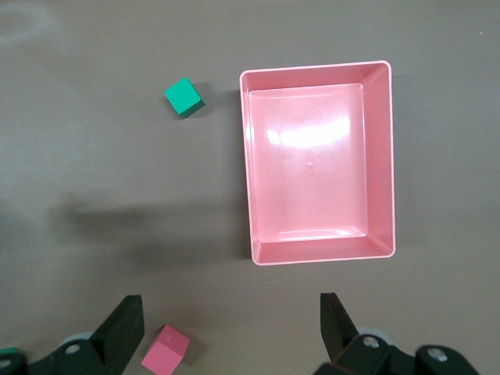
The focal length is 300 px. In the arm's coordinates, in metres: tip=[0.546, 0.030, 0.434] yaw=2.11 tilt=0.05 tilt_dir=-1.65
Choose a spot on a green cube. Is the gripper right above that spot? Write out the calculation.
Green cube: at (183, 95)
Spot straight below the gripper: (252, 207)
Gap right in the picture ≈ -0.122 m
Gap up in the picture ≈ 0.194 m
Picture right, in the arm's axes = (cos(yaw), sin(yaw)) = (cos(2.11), sin(2.11)) = (-0.513, 0.858)
Picture up, in the arm's axes = (-sin(yaw), cos(yaw)) = (-0.858, -0.513)
Move = gap right × picture right + gap up × picture up = -0.122 × (-0.513, 0.858) + 0.194 × (-0.858, -0.513) = (-0.104, -0.204) m
Target = tip + move = (0.546, 0.030) + (-0.104, -0.204) = (0.442, -0.174) m
Length of the move = √((-0.104)² + (-0.204)²) = 0.229 m
Lined up (within 0.02 m)? 0.229 ≥ 0.02, so no
